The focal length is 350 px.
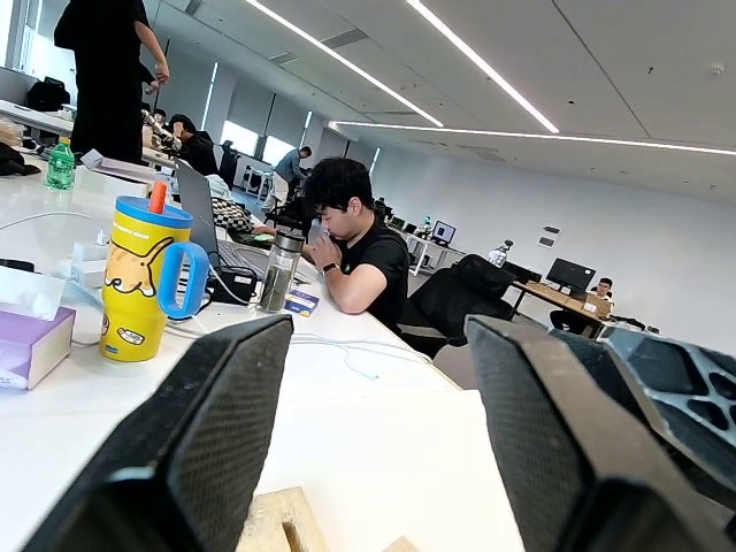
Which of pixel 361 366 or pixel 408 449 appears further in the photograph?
pixel 361 366

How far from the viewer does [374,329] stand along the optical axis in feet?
3.052

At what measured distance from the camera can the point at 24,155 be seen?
1.199m

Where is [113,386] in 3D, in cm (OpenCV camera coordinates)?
(-31.1, 10.1, 41.5)

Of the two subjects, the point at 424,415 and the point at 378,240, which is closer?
the point at 424,415

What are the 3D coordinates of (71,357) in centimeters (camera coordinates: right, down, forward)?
(-38.0, 6.9, 43.6)

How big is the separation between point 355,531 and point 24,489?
0.284 m

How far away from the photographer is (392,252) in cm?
107.5

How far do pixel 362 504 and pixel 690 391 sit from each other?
1.198 feet

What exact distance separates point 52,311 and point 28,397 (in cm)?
9.3

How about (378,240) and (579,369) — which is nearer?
(579,369)

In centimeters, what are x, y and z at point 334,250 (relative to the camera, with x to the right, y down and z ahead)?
(-13.1, -16.4, 111.2)

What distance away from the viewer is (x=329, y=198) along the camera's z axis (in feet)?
3.356

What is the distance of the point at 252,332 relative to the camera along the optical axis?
77 mm

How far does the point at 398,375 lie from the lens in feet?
2.359

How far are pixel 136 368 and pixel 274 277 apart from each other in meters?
0.356

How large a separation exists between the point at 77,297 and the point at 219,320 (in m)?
0.212

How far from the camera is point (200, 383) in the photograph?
0.061 m

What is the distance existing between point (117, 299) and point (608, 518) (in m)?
0.523

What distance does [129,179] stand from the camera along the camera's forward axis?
1.310 m

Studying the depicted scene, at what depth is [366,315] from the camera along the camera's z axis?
3.323ft

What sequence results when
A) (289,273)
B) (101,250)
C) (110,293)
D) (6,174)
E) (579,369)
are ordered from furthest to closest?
(6,174)
(289,273)
(101,250)
(110,293)
(579,369)

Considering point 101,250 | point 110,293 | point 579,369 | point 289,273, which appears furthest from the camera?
point 289,273
